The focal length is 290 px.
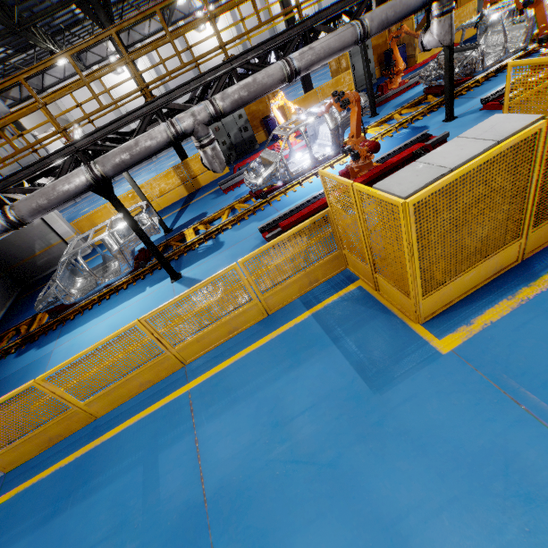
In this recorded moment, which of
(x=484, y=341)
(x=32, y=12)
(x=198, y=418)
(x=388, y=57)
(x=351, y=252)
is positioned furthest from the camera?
(x=388, y=57)

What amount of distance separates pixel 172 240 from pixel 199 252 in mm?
1849

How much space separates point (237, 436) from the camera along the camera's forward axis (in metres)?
4.35

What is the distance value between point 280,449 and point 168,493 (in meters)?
1.78

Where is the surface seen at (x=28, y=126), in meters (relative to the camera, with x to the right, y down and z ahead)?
(-20.47, -12.25, 23.43)

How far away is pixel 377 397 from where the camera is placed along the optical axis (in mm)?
4024

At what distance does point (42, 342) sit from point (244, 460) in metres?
8.48

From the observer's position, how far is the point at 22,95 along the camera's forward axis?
22.3 m

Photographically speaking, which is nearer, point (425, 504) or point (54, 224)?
point (425, 504)

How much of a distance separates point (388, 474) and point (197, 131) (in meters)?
7.13

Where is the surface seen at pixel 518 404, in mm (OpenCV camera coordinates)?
(2856, 1527, 3392)

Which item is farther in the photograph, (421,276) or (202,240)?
(202,240)

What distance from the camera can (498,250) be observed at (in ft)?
14.5

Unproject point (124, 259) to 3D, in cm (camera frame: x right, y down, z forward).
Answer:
(-471, -45, 891)

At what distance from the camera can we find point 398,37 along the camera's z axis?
38.6 ft

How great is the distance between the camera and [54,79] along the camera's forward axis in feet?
74.0

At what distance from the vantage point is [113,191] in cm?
694

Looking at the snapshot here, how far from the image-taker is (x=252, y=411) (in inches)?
180

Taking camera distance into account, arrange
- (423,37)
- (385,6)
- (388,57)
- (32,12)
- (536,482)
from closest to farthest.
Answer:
(536,482) < (385,6) < (423,37) < (32,12) < (388,57)

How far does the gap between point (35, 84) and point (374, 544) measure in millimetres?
33001

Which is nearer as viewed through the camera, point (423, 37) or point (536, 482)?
point (536, 482)

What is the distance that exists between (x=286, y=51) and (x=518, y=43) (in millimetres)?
10059

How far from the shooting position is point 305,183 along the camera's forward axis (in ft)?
33.5
